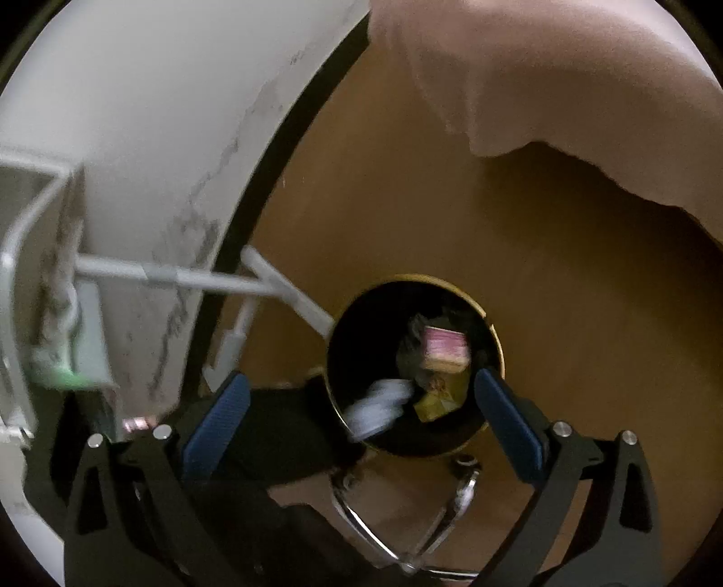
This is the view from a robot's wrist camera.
What is the Euclidean distance between the spot at pixel (x=149, y=373) and the spot at pixel (x=273, y=179)?
Options: 867 millimetres | 6356 millimetres | 1684 millimetres | 3272 millimetres
867 millimetres
What is the Euclidean distance between the spot at pixel (x=184, y=101) and the spot at pixel (x=248, y=239)?
Options: 228 millimetres | 501 millimetres | 1101 millimetres | 2420 millimetres
501 millimetres
What is the Euclidean distance between the spot at pixel (x=197, y=85) and the spot at pixel (x=255, y=169)?
Options: 227 millimetres | 521 millimetres | 789 millimetres | 344 millimetres
344 millimetres
From where the camera stands, is the spot at pixel (x=184, y=101) or the spot at pixel (x=248, y=239) closer?
Options: the spot at pixel (x=184, y=101) | the spot at pixel (x=248, y=239)
the spot at pixel (x=184, y=101)
The spot at pixel (x=273, y=179) or the spot at pixel (x=197, y=85), farther from camera?
Options: the spot at pixel (x=273, y=179) | the spot at pixel (x=197, y=85)
the spot at pixel (x=273, y=179)
